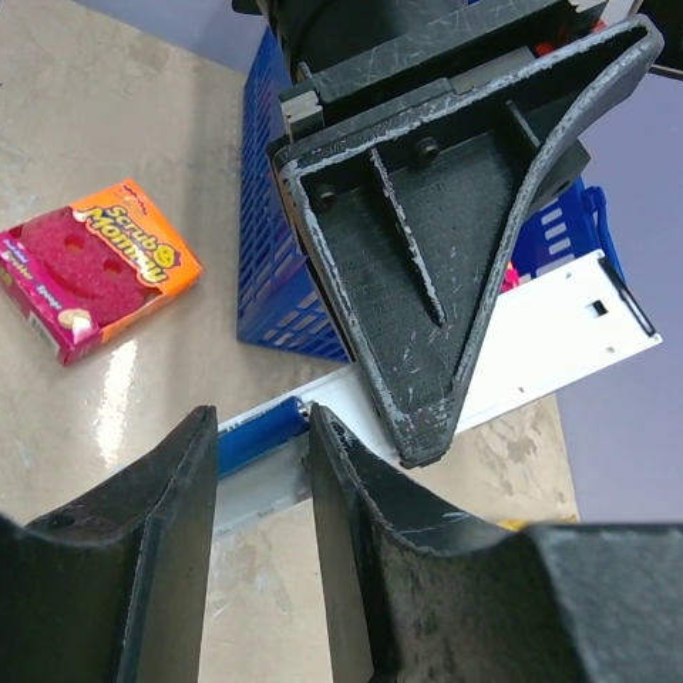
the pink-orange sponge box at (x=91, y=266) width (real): 14 cm
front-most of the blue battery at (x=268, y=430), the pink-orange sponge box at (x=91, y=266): the blue battery
